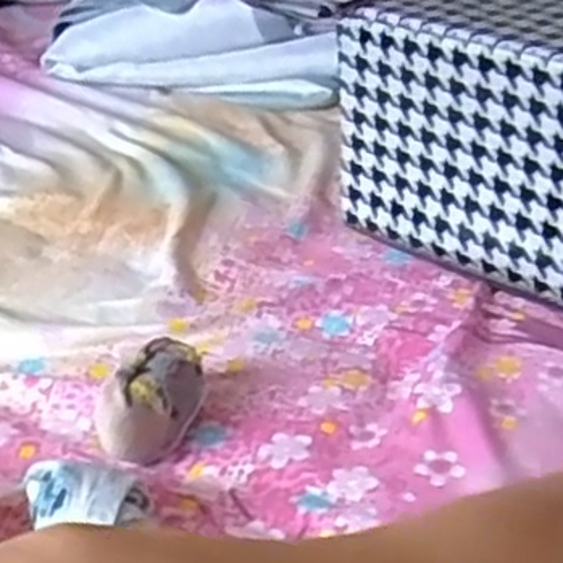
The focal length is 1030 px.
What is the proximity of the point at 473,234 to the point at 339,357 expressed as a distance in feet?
0.45

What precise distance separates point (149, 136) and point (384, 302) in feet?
1.14

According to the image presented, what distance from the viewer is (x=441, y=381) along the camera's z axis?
607 mm

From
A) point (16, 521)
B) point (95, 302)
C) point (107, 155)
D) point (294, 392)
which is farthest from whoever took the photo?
point (107, 155)

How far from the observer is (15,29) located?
1.28m

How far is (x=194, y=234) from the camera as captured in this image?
0.78 meters

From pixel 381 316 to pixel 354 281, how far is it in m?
0.04

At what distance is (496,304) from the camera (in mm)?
691

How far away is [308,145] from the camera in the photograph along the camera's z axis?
911 millimetres

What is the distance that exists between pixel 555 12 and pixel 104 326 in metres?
0.38

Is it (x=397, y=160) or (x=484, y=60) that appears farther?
(x=397, y=160)

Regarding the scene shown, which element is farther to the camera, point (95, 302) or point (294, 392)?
point (95, 302)

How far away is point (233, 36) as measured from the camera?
1041mm

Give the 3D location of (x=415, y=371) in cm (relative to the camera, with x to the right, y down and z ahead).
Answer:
(8.2, 5.5, 63.1)

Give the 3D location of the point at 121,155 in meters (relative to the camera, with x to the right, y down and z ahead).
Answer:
(-0.142, -0.112, 0.925)

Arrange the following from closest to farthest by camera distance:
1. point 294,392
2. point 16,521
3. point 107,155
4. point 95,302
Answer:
point 16,521, point 294,392, point 95,302, point 107,155

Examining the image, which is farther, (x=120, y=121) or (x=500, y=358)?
(x=120, y=121)

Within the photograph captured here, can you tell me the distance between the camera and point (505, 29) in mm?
672

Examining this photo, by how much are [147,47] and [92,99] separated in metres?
0.08

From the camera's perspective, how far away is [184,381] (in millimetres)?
581

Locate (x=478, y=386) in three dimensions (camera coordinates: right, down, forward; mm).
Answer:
(117, 62, 611)

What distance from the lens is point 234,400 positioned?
61.4 cm

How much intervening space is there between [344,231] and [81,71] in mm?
407
